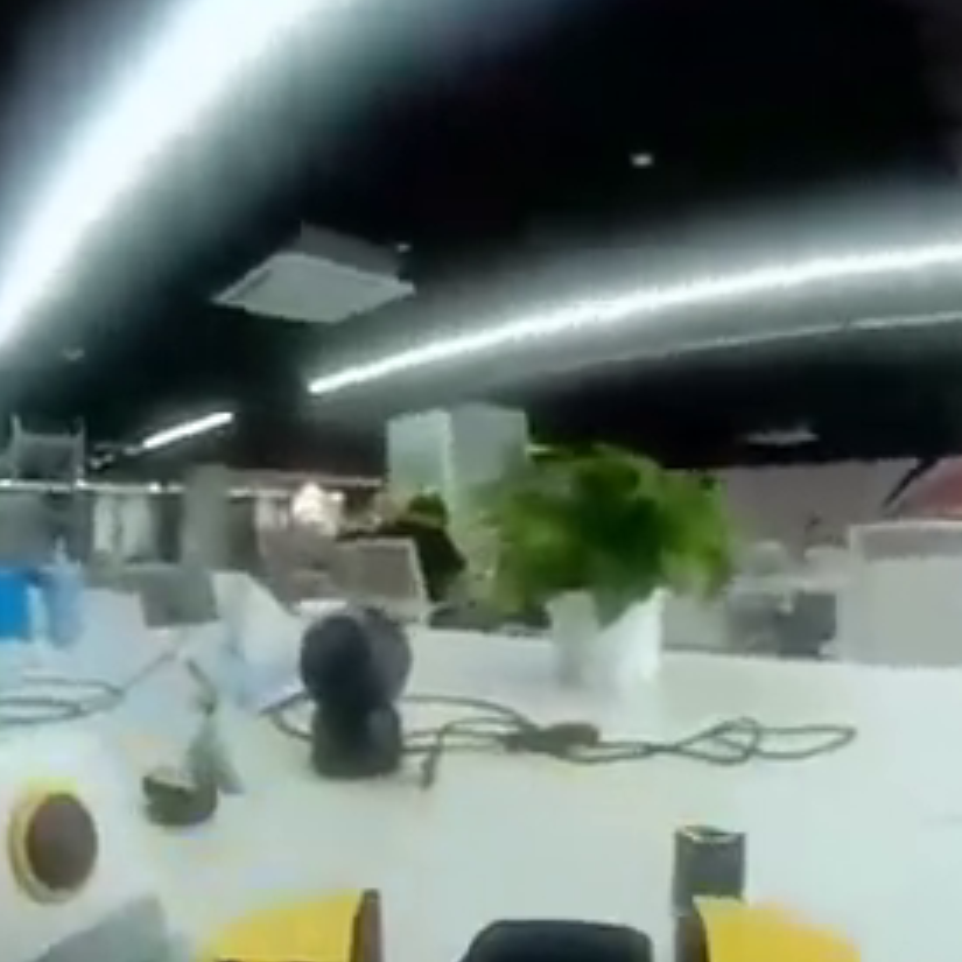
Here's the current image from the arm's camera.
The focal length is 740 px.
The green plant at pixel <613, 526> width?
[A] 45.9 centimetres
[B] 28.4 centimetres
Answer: [B] 28.4 centimetres
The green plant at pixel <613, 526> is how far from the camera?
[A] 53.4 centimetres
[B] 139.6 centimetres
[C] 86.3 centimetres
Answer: [C] 86.3 centimetres
